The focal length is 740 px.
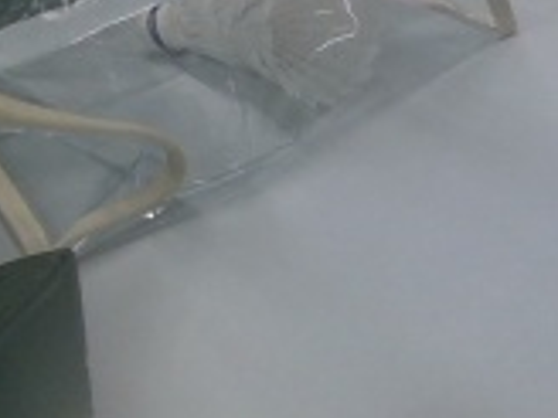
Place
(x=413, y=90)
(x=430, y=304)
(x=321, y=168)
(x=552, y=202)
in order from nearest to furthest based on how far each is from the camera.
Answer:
(x=430, y=304)
(x=552, y=202)
(x=321, y=168)
(x=413, y=90)

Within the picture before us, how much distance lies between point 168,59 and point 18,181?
11.5cm

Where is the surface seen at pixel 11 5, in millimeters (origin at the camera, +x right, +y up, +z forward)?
(-172, 133, 505)

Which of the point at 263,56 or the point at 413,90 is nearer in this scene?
the point at 413,90

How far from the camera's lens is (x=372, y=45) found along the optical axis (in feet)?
1.231

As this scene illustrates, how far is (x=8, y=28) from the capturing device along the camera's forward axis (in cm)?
50.9

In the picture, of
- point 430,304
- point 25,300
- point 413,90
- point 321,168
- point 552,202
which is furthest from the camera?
point 413,90

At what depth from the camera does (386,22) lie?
39.1cm

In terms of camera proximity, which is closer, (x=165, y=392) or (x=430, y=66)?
(x=165, y=392)

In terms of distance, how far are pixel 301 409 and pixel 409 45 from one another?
0.213 metres

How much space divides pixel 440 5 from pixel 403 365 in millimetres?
233

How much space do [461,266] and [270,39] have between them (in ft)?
0.653

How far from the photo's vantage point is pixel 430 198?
10.99 inches

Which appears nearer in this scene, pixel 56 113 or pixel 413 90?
pixel 56 113

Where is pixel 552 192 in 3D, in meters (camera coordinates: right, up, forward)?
(0.102, 0.006, 0.265)

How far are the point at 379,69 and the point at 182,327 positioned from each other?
169 millimetres

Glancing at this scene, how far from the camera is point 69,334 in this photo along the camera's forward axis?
0.297 ft

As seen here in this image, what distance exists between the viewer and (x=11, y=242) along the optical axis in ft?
1.057

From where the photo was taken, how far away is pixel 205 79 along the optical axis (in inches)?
15.39

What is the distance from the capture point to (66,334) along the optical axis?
3.54 inches

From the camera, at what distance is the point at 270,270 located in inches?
10.70

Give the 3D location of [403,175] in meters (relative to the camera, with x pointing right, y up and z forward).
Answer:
(0.051, 0.014, 0.294)

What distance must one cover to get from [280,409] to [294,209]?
0.094 m
